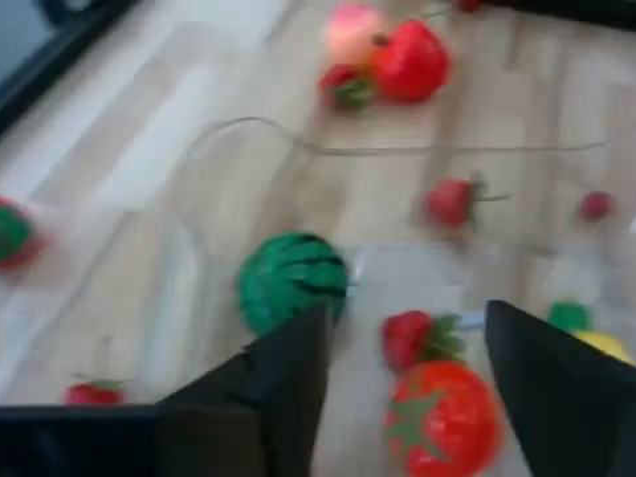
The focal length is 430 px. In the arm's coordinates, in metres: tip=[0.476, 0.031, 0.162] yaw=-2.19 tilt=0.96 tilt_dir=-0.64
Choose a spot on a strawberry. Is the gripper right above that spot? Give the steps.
Strawberry: pixel (418, 338)
Where the gripper would land: (383, 420)
Offset right in the image: about 0.019 m
Offset up in the image: about 0.042 m
Image right, in the arm's axes = (cos(yaw), sin(yaw)) = (cos(-2.19), sin(-2.19)) = (-0.580, -0.814)
Image up, in the arm's axes = (-sin(yaw), cos(yaw)) = (0.814, -0.580)
Move = offset right * image right + offset up * image up = 0.019 * (-0.580, -0.814) + 0.042 * (0.814, -0.580) = (0.023, -0.040) m
New position = tip + move = (0.476, 0.031) + (0.023, -0.040) = (0.499, -0.009) m
Length of the move = sqrt(0.023^2 + (-0.040)^2) = 0.046 m
Lined up (within 0.02 m)? 0.046 >= 0.02, so no
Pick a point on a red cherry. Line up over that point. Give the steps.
Red cherry: pixel (598, 203)
Where the gripper would land: (383, 420)
Offset right in the image: about 0.150 m
Offset up in the image: about 0.144 m
Image right, in the arm's axes = (cos(yaw), sin(yaw)) = (cos(-2.19), sin(-2.19)) = (-0.580, -0.814)
Image up, in the arm's axes = (-sin(yaw), cos(yaw)) = (0.814, -0.580)
Move = offset right * image right + offset up * image up = 0.150 * (-0.580, -0.814) + 0.144 * (0.814, -0.580) = (0.030, -0.206) m
New position = tip + move = (0.476, 0.031) + (0.030, -0.206) = (0.506, -0.175) m
Length of the move = sqrt(0.030^2 + (-0.206)^2) = 0.208 m
Lined up to begin with (within 0.02 m)? 0.208 >= 0.02, so no
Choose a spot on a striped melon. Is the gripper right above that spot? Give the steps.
Striped melon: pixel (292, 276)
Where the gripper would land: (383, 420)
Offset right in the image: about -0.045 m
Offset up in the image: about 0.059 m
Image right, in the arm's axes = (cos(yaw), sin(yaw)) = (cos(-2.19), sin(-2.19)) = (-0.580, -0.814)
Image up, in the arm's axes = (-sin(yaw), cos(yaw)) = (0.814, -0.580)
Move = offset right * image right + offset up * image up = -0.045 * (-0.580, -0.814) + 0.059 * (0.814, -0.580) = (0.074, 0.002) m
New position = tip + move = (0.476, 0.031) + (0.074, 0.002) = (0.550, 0.033) m
Length of the move = sqrt(0.074^2 + 0.002^2) = 0.074 m
Lined up (within 0.02 m)? 0.074 >= 0.02, so no
